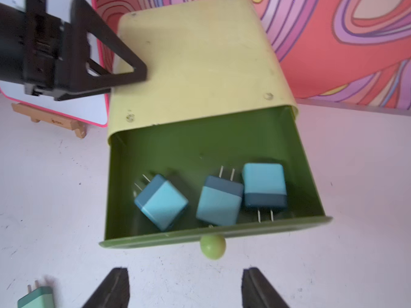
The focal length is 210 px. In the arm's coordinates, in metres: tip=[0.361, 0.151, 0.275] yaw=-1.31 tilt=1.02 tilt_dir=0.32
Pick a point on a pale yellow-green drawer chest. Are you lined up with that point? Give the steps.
Pale yellow-green drawer chest: at (197, 63)
Where the gripper would land if lowered vertically: (207, 293)
Offset right in the picture ~ 0.003 m
Offset up in the picture ~ 0.206 m
Picture right, in the arm's axes = (cos(yaw), sin(yaw)) = (cos(-1.31), sin(-1.31)) = (0.258, -0.966)
Picture up, in the arm's axes = (-sin(yaw), cos(yaw)) = (0.966, 0.258)
Move = offset right * picture right + offset up * picture up = 0.003 * (0.258, -0.966) + 0.206 * (0.966, 0.258) = (0.200, 0.050) m
Goal = tip + move = (0.361, 0.151) + (0.200, 0.050) = (0.561, 0.201) m
Distance to move = sqrt(0.200**2 + 0.050**2) = 0.206 m
Lined up (within 0.02 m)? 0.206 >= 0.02, so no
